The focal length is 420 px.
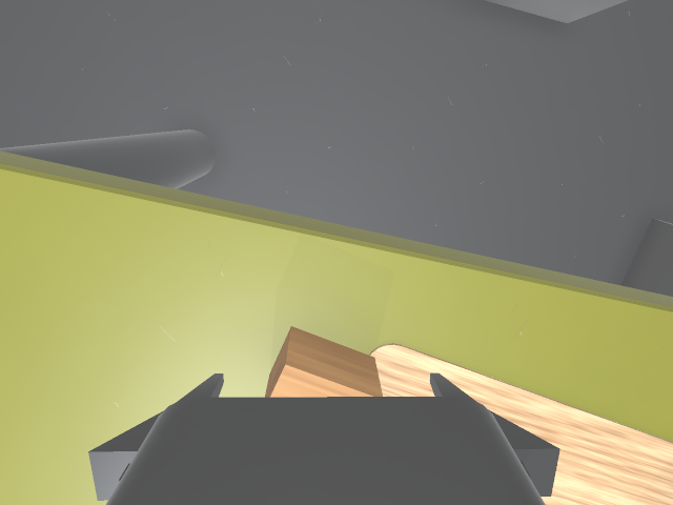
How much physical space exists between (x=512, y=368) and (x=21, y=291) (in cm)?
26.2

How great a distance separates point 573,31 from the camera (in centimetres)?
74.5

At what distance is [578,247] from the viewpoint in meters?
0.875

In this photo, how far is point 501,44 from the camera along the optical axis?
0.749m

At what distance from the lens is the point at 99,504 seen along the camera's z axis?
0.254 meters

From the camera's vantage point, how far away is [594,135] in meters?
0.804

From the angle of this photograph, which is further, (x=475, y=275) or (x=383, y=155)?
(x=383, y=155)

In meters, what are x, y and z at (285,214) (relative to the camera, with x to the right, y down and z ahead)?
(-0.028, -0.021, 0.225)

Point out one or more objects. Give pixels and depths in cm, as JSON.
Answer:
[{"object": "block", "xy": [321, 369], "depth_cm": 19.2}]

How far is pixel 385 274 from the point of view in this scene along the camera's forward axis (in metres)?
0.212

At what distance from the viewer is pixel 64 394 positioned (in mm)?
229

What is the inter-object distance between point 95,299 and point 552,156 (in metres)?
0.840

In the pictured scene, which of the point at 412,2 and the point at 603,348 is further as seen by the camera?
the point at 412,2

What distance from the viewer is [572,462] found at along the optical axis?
25.2 cm

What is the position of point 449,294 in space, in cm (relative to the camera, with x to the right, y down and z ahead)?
(5.9, 2.2, 21.7)

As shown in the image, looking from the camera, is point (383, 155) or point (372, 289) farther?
point (383, 155)

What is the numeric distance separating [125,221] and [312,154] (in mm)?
627

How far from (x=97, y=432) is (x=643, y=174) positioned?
0.989 m
